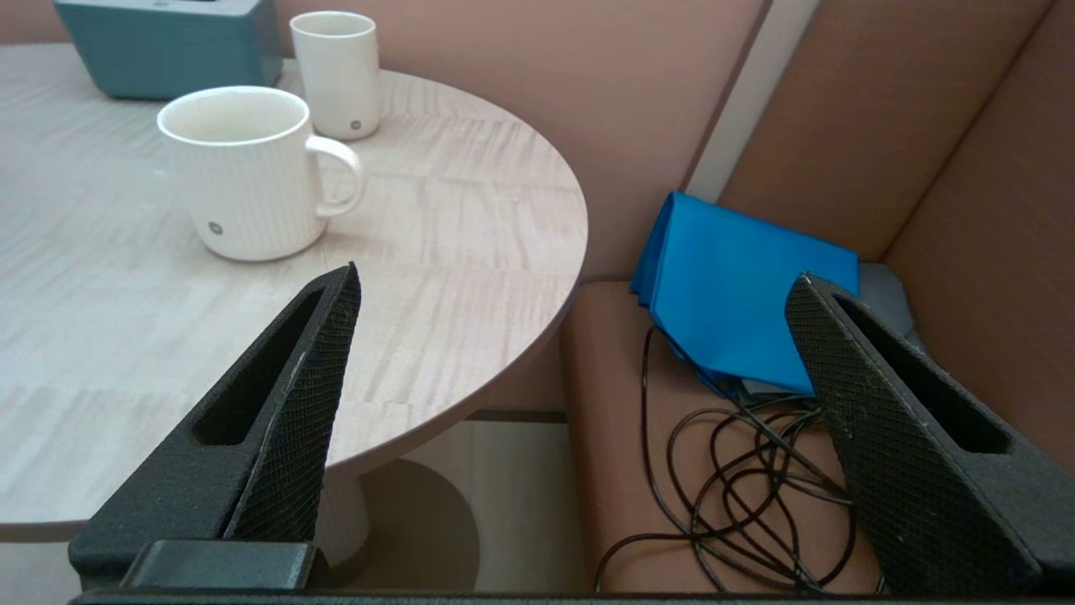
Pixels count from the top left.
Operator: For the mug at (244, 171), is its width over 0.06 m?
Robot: yes
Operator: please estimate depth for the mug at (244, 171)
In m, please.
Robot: The distance from the camera to the mug at (244, 171) is 0.332 m.
